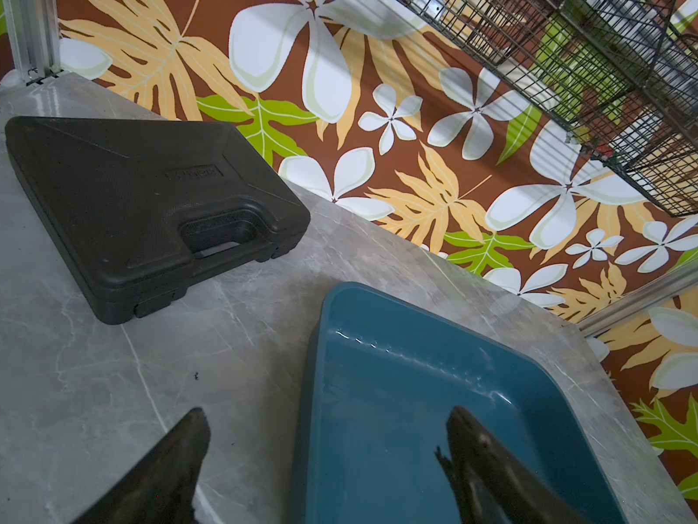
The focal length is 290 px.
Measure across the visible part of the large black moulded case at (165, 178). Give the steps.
Real size ≈ 22.8 cm
Opposite edges: (47, 230), (248, 142)
Size in the image = √((248 − 47)² + (230 − 142)²) = 219 px
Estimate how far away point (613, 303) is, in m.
0.71
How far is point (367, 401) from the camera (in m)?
0.31
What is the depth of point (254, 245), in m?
0.32
